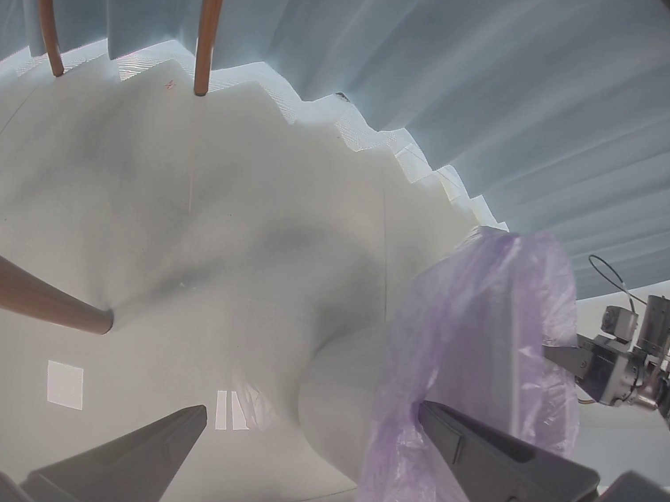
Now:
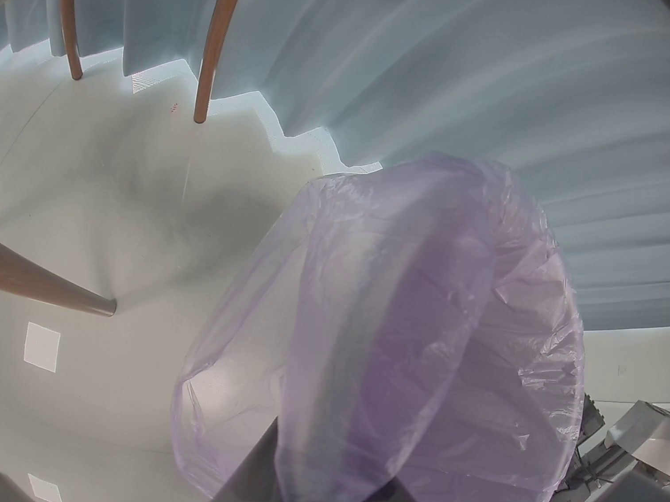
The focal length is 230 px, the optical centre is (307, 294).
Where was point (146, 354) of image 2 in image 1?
[160, 382]
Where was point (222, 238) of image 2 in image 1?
[245, 219]
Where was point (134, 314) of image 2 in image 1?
[138, 329]
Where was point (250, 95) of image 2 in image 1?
[254, 67]
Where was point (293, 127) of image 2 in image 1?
[310, 91]
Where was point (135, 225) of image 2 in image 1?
[131, 213]
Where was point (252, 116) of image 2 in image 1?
[258, 89]
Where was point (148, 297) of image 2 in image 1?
[155, 304]
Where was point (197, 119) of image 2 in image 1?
[198, 91]
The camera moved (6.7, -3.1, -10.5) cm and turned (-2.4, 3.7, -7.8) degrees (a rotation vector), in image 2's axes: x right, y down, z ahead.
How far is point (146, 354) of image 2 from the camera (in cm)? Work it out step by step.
In image 1: (160, 382)
Lens distortion: too large to triangulate
Estimated depth: about 34.3 cm
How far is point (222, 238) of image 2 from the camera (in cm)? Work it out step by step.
In image 1: (245, 219)
Lens distortion: small
With the camera's turn undone = (245, 219) rotated by (2.4, -3.7, 7.8) degrees = (240, 198)
Parallax in y = 198 - 238 = -40 px
Pixels from centre = 198 - 294 = -96 px
Depth = (focal length * move down - pixels from centre * move ahead) / parallax = (230 * (-3.1) - (-96) * (-10.5)) / (-40) = (-713 - 1008) / (-40) = -1721 / (-40) = 43.0 cm
